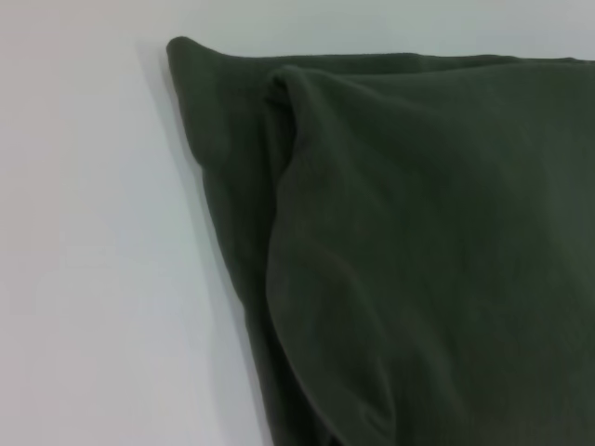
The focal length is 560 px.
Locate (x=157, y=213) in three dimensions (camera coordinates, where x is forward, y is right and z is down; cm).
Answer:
(22.4, -5.3, -0.5)

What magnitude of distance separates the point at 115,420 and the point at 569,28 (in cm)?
38.4

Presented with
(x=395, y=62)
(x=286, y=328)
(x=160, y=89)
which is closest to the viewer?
(x=286, y=328)

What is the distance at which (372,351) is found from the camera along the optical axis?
0.210 metres

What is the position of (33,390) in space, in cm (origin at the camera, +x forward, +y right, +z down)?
(18.1, -8.2, 5.2)

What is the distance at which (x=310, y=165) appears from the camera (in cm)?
22.9

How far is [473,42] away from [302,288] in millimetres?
220

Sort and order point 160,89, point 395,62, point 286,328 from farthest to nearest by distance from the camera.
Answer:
1. point 395,62
2. point 160,89
3. point 286,328

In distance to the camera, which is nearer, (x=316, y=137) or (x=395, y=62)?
(x=316, y=137)

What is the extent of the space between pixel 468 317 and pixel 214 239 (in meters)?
0.111

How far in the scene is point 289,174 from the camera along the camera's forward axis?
0.231 meters

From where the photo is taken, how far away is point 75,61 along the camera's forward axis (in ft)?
0.799

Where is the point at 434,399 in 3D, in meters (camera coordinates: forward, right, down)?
(0.217, 0.054, 0.066)

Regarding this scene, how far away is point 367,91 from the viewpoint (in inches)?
10.05

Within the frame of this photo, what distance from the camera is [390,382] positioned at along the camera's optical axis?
0.211 m

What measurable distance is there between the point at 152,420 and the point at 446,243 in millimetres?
141

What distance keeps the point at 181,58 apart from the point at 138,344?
5.03 inches

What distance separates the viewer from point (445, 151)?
0.263 metres

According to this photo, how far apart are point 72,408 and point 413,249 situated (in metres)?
0.143

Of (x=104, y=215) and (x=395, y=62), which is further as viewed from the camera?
(x=395, y=62)

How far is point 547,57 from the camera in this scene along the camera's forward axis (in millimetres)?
369

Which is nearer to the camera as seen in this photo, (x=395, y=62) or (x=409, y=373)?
(x=409, y=373)

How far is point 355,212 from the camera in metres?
0.230
